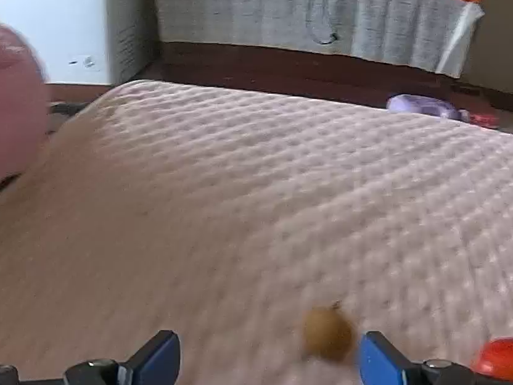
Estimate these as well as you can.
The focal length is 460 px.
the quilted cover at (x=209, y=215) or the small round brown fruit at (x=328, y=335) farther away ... The quilted cover.
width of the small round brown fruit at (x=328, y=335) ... 0.025 metres.
